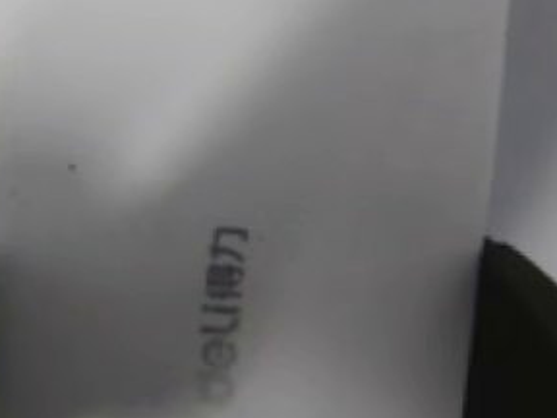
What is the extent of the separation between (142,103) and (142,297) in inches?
0.92

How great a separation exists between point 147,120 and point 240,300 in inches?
0.96

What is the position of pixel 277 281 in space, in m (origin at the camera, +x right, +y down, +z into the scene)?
(0.000, 0.009, 0.115)

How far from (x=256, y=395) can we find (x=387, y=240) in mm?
25

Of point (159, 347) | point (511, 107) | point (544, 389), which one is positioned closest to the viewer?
point (544, 389)

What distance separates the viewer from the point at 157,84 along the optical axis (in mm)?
109

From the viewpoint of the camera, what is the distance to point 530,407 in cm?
9.9

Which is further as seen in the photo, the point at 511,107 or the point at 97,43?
the point at 511,107

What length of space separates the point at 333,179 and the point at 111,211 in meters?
0.03

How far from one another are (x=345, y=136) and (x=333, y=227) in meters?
0.01

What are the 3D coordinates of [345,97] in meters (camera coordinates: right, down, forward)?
(0.008, -0.013, 0.111)

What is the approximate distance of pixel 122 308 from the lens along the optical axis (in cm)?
11.5

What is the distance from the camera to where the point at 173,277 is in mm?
114

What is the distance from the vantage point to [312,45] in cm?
10.9

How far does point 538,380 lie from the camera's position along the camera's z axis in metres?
0.10

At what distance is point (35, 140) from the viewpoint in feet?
0.36

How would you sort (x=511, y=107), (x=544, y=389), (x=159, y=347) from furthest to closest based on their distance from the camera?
(x=511, y=107) > (x=159, y=347) > (x=544, y=389)

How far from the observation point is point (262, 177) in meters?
0.11

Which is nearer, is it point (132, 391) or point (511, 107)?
point (132, 391)

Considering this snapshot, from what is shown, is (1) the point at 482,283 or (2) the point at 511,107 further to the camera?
(2) the point at 511,107

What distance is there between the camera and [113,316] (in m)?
0.12

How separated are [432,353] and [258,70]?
0.04 meters

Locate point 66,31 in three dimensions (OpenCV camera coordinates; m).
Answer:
(-0.025, -0.020, 0.108)
